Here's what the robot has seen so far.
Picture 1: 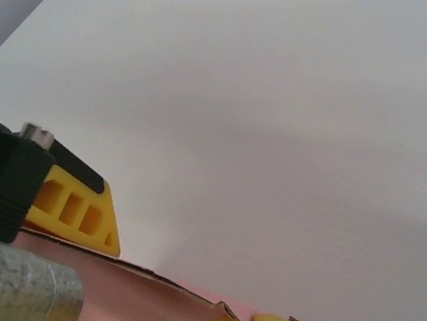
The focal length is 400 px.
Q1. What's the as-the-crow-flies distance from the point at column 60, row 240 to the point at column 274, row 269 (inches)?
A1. 5.2

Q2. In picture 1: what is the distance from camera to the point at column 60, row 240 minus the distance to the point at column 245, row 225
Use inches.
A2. -4.6

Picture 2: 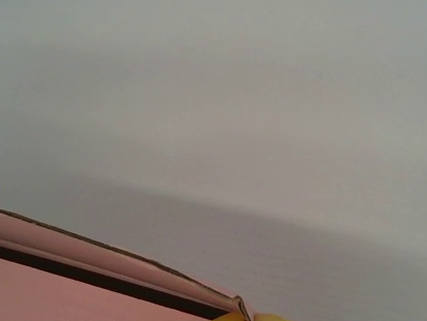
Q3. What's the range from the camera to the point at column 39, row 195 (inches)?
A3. 12.1

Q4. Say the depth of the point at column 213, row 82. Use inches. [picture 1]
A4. 14.2

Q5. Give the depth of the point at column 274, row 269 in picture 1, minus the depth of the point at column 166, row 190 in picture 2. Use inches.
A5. -1.8

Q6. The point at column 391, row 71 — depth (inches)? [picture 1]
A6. 11.0

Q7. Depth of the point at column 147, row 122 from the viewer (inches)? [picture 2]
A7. 13.0

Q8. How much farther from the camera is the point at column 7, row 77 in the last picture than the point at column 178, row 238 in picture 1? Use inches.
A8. 5.7

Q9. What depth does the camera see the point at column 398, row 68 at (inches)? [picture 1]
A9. 11.0

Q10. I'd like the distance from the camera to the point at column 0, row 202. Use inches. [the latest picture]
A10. 12.3

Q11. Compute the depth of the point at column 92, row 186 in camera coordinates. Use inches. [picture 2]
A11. 11.8

